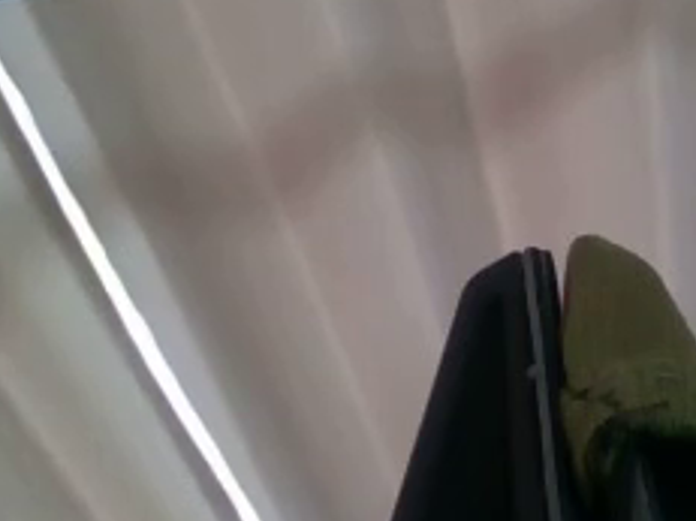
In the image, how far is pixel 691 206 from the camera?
682 mm

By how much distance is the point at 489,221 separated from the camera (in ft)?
2.23

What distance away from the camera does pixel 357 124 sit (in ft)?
1.96

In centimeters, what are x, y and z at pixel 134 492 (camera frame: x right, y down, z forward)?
(-16.1, 17.8, 77.0)

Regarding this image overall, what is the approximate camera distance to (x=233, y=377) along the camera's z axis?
695mm

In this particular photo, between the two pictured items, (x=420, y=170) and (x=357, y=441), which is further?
(x=357, y=441)

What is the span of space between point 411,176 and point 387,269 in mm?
74

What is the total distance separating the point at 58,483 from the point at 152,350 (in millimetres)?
188

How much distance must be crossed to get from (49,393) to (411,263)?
0.888 feet

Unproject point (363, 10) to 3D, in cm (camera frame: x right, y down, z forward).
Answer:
(1.0, -13.9, 56.2)

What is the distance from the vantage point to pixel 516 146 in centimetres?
64.2

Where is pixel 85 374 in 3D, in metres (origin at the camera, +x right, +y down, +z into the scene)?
(-0.172, 0.077, 0.682)

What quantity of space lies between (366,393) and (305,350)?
68 mm

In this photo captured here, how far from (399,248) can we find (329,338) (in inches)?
3.91

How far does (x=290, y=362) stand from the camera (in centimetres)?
71.6

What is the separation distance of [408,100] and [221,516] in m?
0.37

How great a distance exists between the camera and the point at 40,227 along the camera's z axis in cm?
60.4

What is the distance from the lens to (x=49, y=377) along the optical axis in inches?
27.63

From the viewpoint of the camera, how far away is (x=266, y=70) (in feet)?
1.90

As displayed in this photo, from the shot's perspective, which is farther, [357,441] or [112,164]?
[357,441]
